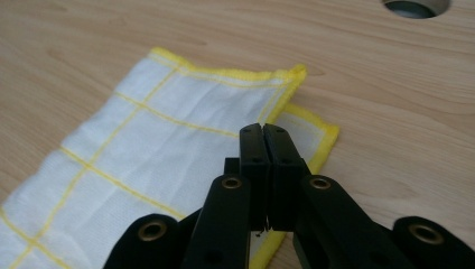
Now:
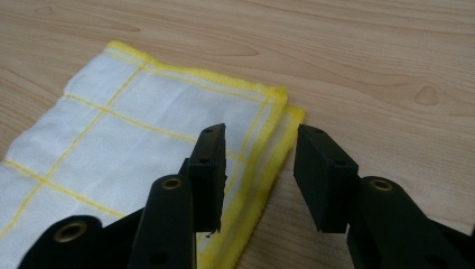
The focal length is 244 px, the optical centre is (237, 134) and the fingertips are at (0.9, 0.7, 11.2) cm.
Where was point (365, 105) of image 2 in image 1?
[439, 134]
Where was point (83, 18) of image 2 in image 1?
[152, 29]
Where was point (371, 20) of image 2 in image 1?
[442, 46]
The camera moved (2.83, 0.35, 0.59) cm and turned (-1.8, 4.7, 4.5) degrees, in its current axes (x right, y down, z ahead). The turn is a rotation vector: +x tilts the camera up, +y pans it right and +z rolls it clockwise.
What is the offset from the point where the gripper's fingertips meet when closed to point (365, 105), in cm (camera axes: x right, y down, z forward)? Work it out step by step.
Same point in image 1: (439, 134)
Lens distortion: small
Corrected for the turn = (439, 134) rotated by (1.8, -4.7, -4.5) degrees = (407, 112)
Disparity in x = 407 - 365 = 42 px
Pixels from centre = 407 - 237 = 170 px
Depth = (focal length * move right - pixels from centre * move ahead) / disparity = (244 * 2.83 - 170 * 0.59) / 42 = (690.52 - 100.3) / 42 = 590.22 / 42 = 14.1 cm
Right of the camera = (x - centre x) * depth / focal length = (365 - 237) * 14.1 / 244 = 7.4 cm
Down from the camera = (y - centre y) * depth / focal length = (105 - 134) * 14.1 / 244 = -1.7 cm
Offset = (right, down, depth) - fingertips = (7.4, -1.7, 14.1) - (0.9, 0.7, 11.2) = (6.5, -2.4, 2.9) cm
Between the fingers? no
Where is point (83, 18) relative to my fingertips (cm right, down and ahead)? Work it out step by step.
Same point in image 1: (152, 29)
Lens distortion: small
Corrected for the turn = (152, 29) rotated by (1.8, -4.7, -4.5) degrees = (119, 24)
Disparity in x = 119 - 83 = 36 px
Pixels from centre = 119 - 237 = -118 px
Depth = (focal length * move right - pixels from centre * move ahead) / disparity = (244 * 2.83 - (-118) * 0.59) / 36 = (690.52 - (-69.62)) / 36 = 760.14 / 36 = 21.1 cm
Right of the camera = (x - centre x) * depth / focal length = (83 - 237) * 21.1 / 244 = -13.3 cm
Down from the camera = (y - centre y) * depth / focal length = (18 - 134) * 21.1 / 244 = -10.0 cm
Offset = (right, down, depth) - fingertips = (-13.3, -10.0, 21.1) - (0.9, 0.7, 11.2) = (-14.2, -10.7, 9.9) cm
Between the fingers? no
